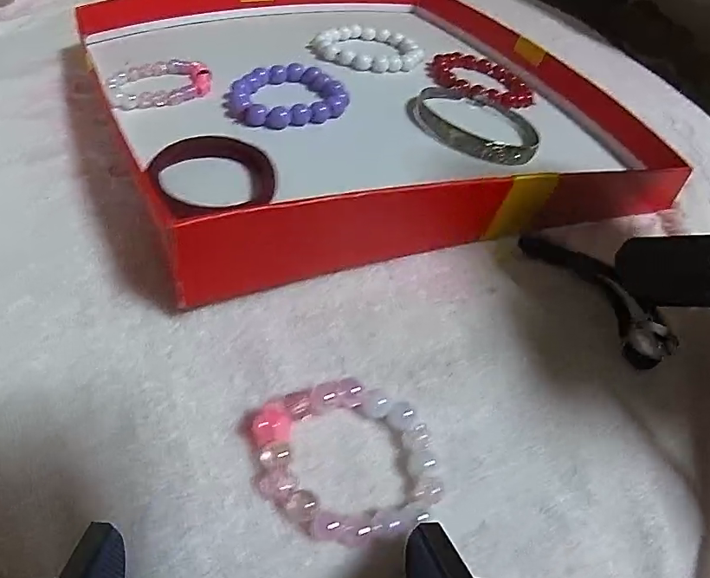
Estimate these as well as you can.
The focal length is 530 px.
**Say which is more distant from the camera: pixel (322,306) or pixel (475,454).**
pixel (322,306)

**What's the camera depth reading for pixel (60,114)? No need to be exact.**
around 238 millimeters

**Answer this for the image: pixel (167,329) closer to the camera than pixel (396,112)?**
yes

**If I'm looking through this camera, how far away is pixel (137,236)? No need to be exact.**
around 179 millimeters

